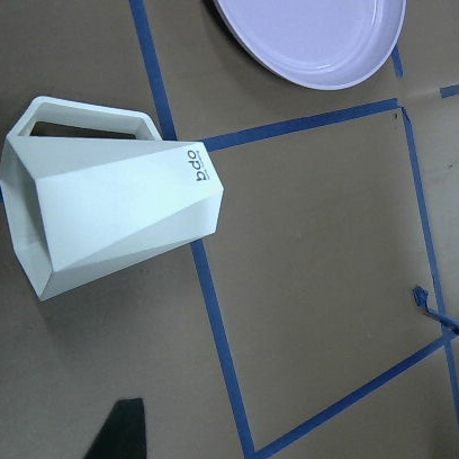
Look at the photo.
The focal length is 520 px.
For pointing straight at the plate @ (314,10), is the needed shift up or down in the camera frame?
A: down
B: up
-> B
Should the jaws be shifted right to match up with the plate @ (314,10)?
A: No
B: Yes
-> B
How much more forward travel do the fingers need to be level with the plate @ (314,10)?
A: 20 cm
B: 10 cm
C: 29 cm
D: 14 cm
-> C
